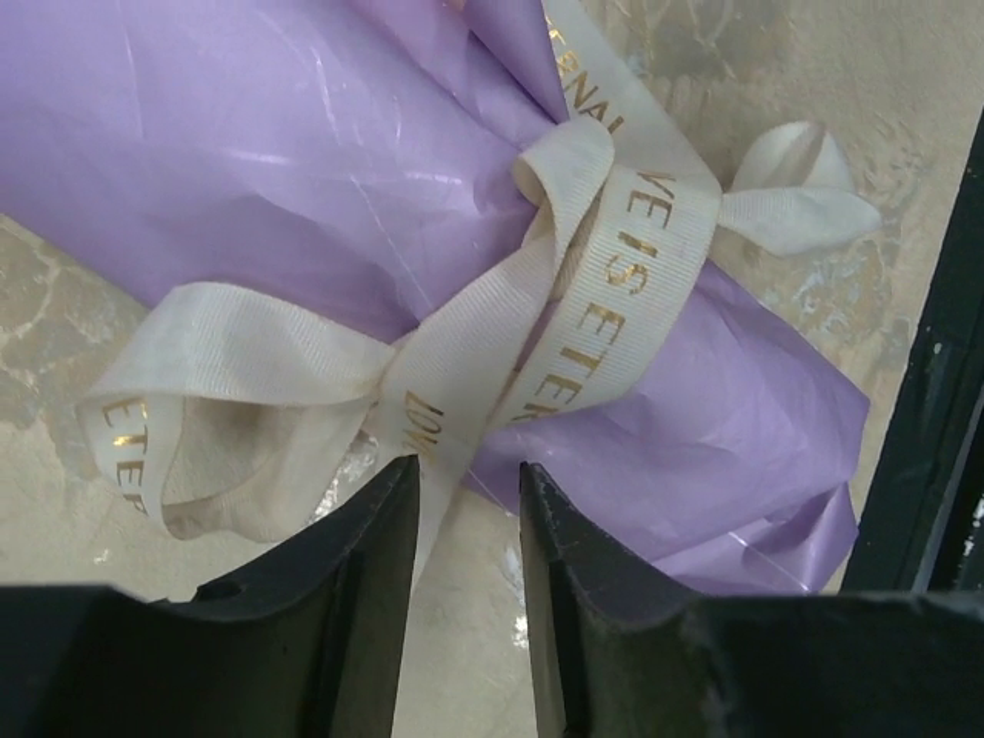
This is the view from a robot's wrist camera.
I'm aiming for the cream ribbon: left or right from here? right
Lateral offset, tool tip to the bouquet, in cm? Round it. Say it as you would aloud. one centimetre to the left
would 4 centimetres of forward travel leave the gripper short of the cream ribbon no
